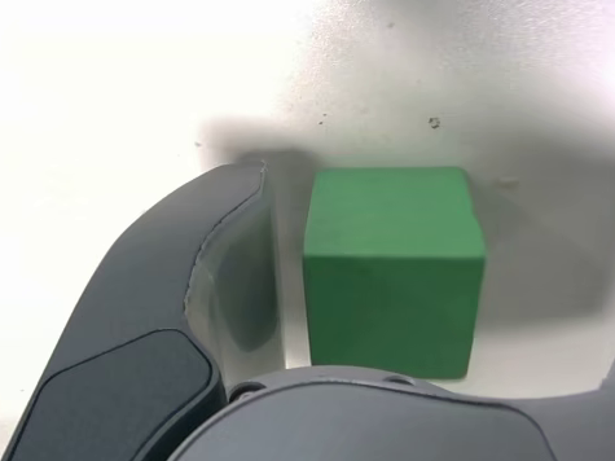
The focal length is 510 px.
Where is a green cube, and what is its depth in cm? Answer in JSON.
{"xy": [394, 269], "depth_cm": 10.5}
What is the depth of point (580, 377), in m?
0.170
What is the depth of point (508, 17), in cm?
11.4
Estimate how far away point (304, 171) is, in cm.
14.5
